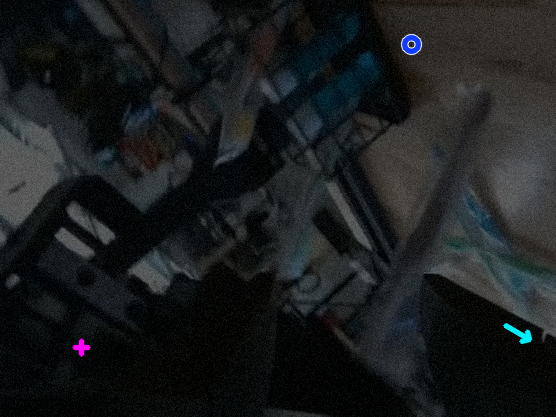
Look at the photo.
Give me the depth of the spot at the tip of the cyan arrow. 7 cm
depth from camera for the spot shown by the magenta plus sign 15 cm
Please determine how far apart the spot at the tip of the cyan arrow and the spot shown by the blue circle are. 32 cm
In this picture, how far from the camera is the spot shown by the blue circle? 35 cm
